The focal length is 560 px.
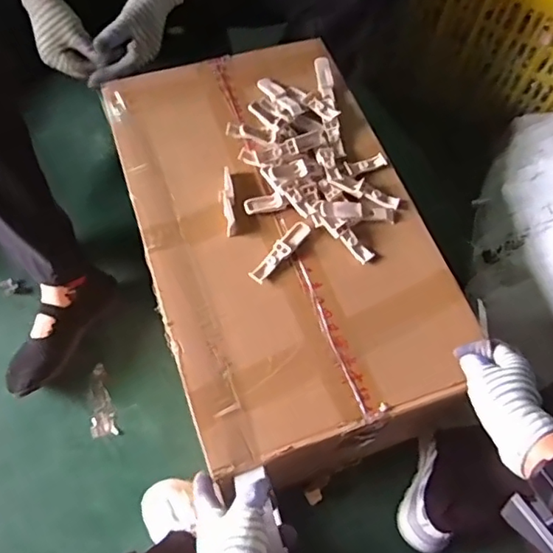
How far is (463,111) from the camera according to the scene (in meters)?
1.137

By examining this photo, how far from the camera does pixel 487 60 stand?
109.5 cm

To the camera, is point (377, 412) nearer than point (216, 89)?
Yes

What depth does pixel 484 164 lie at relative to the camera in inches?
45.75

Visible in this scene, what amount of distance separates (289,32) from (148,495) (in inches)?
30.77

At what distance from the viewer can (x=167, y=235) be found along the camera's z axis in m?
0.704

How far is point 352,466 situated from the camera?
2.951ft

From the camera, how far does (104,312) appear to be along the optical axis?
958 mm

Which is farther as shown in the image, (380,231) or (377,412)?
(380,231)

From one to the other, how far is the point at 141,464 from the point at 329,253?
1.562 ft

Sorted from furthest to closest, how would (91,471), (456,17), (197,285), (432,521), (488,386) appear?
(456,17), (91,471), (432,521), (197,285), (488,386)

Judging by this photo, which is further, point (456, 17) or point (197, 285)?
point (456, 17)

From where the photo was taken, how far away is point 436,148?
1183mm

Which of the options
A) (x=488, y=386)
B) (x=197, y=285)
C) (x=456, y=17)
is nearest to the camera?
(x=488, y=386)

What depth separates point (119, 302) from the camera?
3.242 feet

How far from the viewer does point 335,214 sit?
70.7 centimetres

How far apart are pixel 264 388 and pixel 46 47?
0.592 meters

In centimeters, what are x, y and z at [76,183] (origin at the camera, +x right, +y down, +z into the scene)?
(-39.0, -18.0, 108.6)

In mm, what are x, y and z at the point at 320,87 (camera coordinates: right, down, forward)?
(65, -280, 828)

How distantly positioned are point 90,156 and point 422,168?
2.309 ft

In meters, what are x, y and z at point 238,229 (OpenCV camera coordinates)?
(-0.048, -0.060, 0.711)

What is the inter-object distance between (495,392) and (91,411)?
2.129 feet

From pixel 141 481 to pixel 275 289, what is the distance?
16.65 inches
